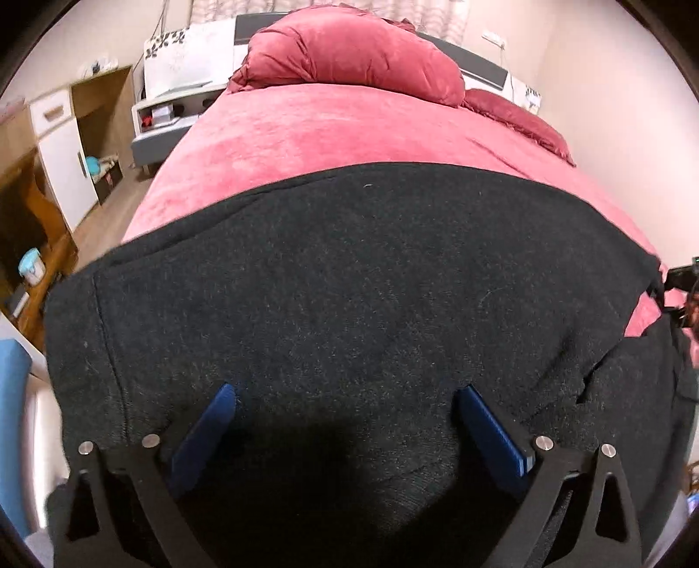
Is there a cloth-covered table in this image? No.
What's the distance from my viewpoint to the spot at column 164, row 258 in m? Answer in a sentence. Looking through the camera, the spot at column 164, row 258 is about 0.124 metres away.
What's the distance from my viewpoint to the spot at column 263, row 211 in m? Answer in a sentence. From the lens, the spot at column 263, row 211 is about 0.161 metres away.
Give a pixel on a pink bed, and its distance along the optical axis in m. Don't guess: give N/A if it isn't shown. column 315, row 130, 0.300 metres
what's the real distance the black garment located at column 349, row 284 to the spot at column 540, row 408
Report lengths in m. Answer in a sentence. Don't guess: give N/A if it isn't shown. Taking depth into account, the black garment located at column 349, row 284 and the spot at column 540, row 408 are 0.114 metres apart.
